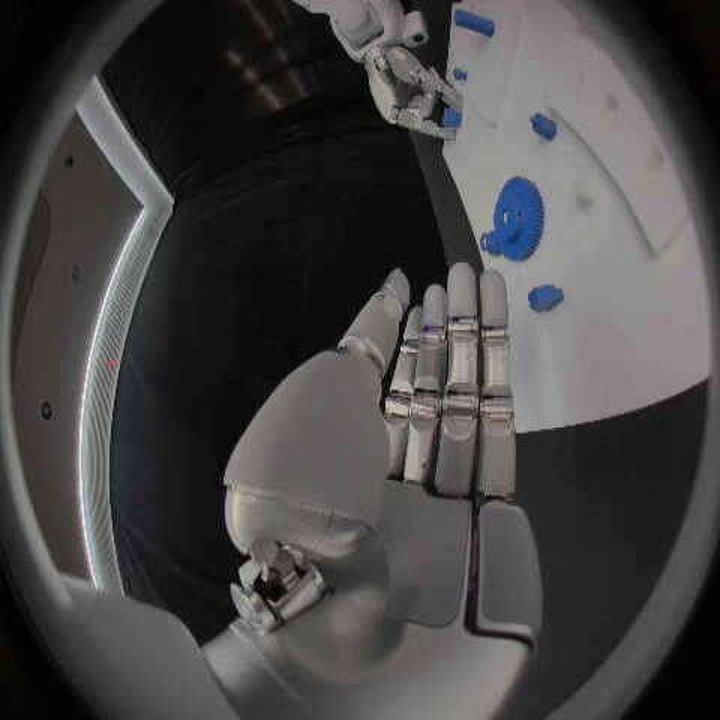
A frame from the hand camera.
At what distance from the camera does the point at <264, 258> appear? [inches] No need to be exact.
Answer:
29 in.
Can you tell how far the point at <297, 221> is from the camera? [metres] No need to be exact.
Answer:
0.77 m.
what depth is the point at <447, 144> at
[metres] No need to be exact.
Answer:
0.25 m.
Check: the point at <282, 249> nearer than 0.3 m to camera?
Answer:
Nope.
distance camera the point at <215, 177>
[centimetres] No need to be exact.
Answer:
100 cm.
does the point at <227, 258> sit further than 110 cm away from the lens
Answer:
Nope.
